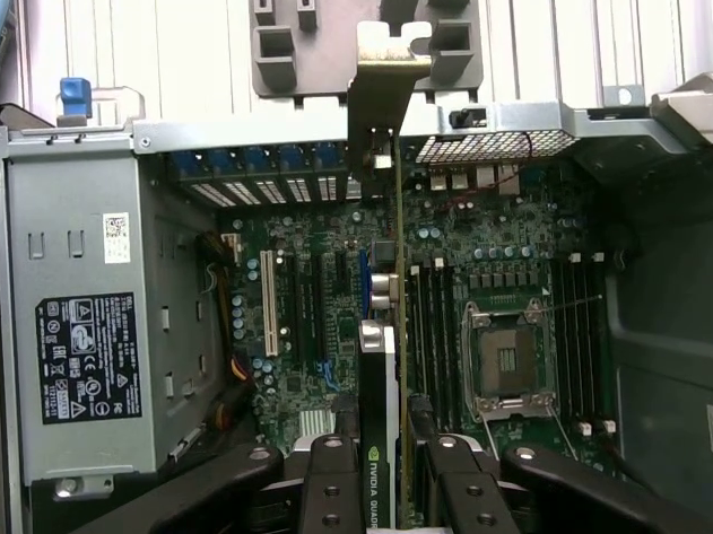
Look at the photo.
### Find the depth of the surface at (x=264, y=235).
375 millimetres

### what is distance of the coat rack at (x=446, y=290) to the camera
I don't see a coat rack.

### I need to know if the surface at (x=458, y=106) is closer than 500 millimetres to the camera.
yep

